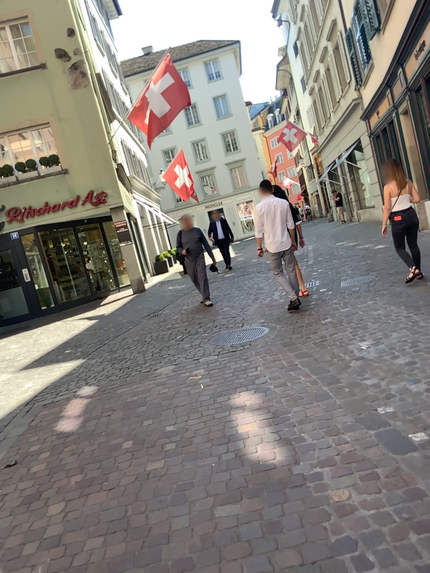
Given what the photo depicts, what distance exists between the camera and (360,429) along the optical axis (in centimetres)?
274

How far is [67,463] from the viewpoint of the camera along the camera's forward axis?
3.20 m

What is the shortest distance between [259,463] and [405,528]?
0.88 metres

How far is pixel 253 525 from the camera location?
2092 millimetres

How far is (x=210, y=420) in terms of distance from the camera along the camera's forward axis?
3.34 metres

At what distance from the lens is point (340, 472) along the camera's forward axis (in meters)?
2.36

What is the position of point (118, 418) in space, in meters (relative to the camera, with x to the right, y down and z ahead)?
(-0.78, 1.07, 3.81)

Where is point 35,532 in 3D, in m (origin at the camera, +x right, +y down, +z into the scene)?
(-0.93, 1.28, 2.45)

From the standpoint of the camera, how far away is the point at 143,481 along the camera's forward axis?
2.70 meters

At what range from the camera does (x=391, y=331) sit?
14.4ft

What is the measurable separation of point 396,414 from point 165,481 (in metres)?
1.40

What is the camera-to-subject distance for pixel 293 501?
220 centimetres

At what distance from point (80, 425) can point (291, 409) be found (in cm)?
177

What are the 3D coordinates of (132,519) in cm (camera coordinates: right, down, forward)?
(-41, 116, 235)

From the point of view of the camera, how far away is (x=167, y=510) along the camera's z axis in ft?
7.72
